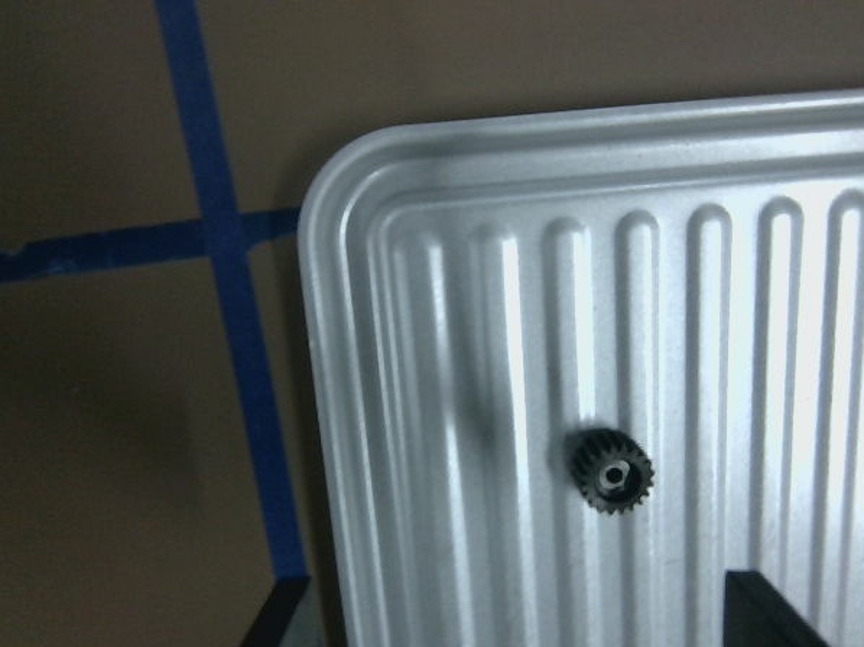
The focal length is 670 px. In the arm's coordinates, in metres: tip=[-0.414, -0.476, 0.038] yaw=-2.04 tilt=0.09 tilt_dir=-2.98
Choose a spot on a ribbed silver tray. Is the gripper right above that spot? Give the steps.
Ribbed silver tray: pixel (691, 278)
Where the gripper would land: (498, 518)
Error right in the picture ~ 0.055 m
Error up in the picture ~ 0.071 m
Picture right, in the arm's axes = (cos(yaw), sin(yaw)) = (cos(-2.04), sin(-2.04)) = (-0.452, -0.892)
Picture up, in the arm's axes = (-sin(yaw), cos(yaw)) = (0.892, -0.452)
Move = error right * picture right + error up * picture up = 0.055 * (-0.452, -0.892) + 0.071 * (0.892, -0.452) = (0.038, -0.081) m
Goal = tip + move = (-0.414, -0.476) + (0.038, -0.081) = (-0.376, -0.557) m
Length of the move = sqrt(0.038**2 + (-0.081)**2) = 0.089 m
Lined up (within 0.02 m)? 0.089 >= 0.02, so no
